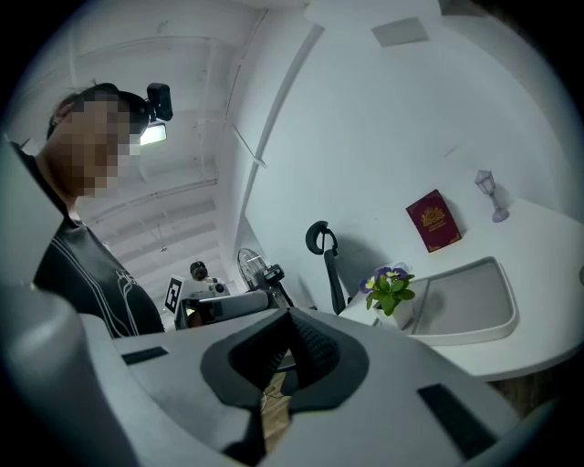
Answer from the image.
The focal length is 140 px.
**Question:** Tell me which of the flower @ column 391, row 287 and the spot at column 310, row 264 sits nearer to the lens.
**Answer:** the flower @ column 391, row 287

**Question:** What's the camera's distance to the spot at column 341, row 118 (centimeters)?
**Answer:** 57.5 cm

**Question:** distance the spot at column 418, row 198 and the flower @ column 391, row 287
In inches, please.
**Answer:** 19.3 in

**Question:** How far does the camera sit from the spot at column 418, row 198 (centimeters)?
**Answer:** 46.0 cm

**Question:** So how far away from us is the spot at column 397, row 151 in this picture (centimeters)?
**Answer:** 46.0 cm

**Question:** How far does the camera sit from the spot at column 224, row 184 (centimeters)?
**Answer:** 214.9 cm

